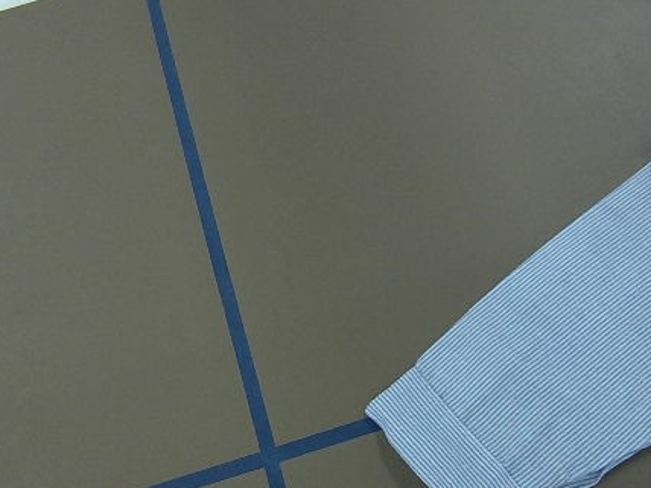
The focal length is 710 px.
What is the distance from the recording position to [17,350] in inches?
19.00

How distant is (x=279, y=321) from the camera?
0.472 metres

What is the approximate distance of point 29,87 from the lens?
561 mm

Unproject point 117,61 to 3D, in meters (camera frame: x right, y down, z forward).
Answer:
(-0.159, -0.140, 0.562)

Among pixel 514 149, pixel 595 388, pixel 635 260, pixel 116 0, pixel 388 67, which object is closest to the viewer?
pixel 595 388

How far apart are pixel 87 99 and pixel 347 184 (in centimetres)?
21.2

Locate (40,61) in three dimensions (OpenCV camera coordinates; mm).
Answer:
(-221, -141, 569)

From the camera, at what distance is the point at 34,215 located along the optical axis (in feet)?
1.704

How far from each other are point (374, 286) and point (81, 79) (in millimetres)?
281

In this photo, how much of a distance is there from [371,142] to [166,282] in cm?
17.6

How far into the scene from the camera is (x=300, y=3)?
1.855 feet

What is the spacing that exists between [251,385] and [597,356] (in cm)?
22.3

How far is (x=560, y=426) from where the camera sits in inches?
16.67

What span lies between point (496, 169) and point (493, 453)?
0.648 ft

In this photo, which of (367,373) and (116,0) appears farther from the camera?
(116,0)

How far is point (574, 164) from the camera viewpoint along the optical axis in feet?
1.620

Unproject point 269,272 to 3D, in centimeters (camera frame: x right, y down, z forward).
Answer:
(-3.8, 2.0, 48.5)

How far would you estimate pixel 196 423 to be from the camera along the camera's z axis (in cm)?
45.2

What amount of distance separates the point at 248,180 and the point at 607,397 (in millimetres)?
283

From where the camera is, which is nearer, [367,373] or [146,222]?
[367,373]

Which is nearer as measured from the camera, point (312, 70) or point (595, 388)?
point (595, 388)

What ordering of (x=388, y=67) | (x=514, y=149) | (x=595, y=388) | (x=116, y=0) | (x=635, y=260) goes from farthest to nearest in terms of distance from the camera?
1. (x=116, y=0)
2. (x=388, y=67)
3. (x=514, y=149)
4. (x=635, y=260)
5. (x=595, y=388)

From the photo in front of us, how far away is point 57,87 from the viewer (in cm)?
55.8
